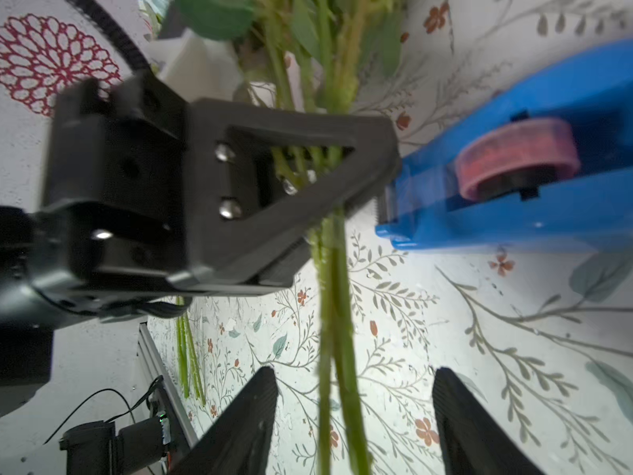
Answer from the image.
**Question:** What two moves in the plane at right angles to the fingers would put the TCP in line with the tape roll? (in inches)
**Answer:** 2.0 inches right, 2.8 inches up.

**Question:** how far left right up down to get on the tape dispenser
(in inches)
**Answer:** 2.6 inches right, 2.3 inches up.

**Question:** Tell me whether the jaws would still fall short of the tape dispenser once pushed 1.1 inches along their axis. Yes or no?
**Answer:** No.

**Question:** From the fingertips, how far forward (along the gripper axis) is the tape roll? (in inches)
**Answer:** 0.9 inches.

